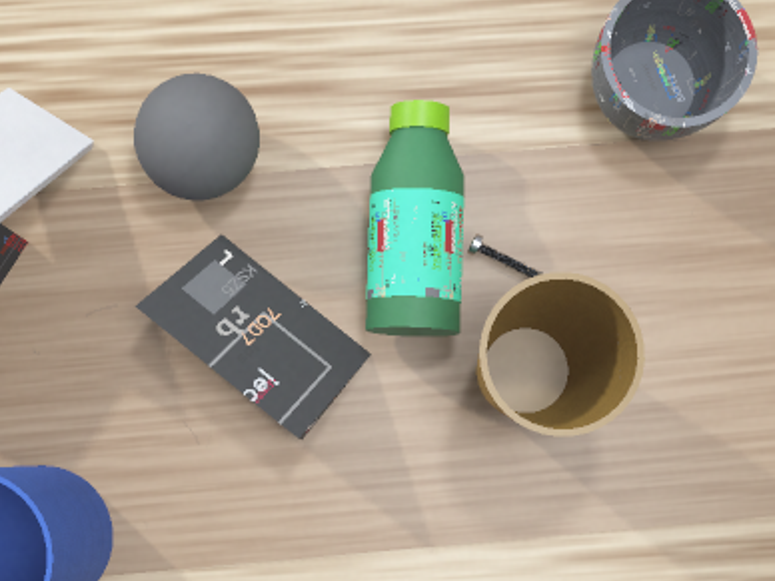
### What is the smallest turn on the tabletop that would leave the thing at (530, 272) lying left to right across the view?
27°

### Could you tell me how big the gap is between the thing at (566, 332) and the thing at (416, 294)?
1.2 cm

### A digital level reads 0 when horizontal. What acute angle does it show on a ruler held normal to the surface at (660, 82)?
90°

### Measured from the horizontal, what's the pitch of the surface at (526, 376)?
0°

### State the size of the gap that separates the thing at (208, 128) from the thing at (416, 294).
5.8 cm

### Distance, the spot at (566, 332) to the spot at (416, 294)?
8.0 cm

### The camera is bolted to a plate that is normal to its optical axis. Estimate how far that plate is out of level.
8°

